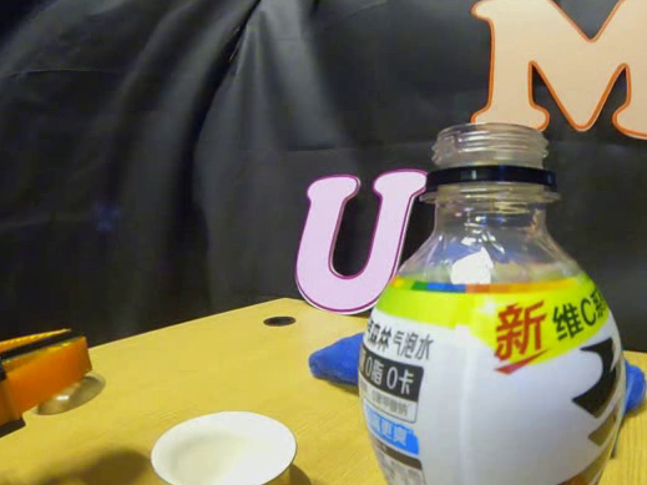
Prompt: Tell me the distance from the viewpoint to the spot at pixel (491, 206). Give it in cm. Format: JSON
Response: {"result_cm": 8.6}

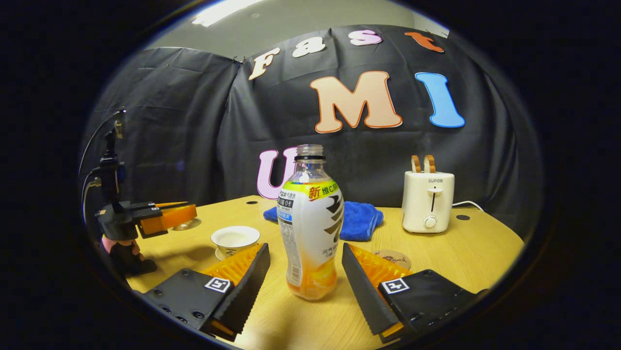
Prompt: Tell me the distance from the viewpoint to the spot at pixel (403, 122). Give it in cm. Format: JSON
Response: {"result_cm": 55.4}

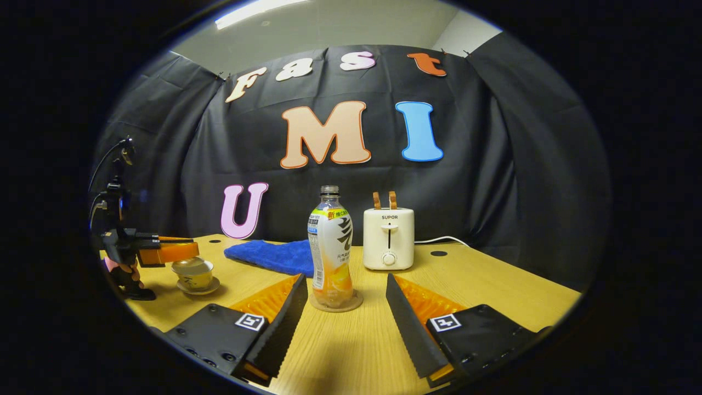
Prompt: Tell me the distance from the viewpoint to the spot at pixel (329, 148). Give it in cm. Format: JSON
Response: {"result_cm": 77.9}

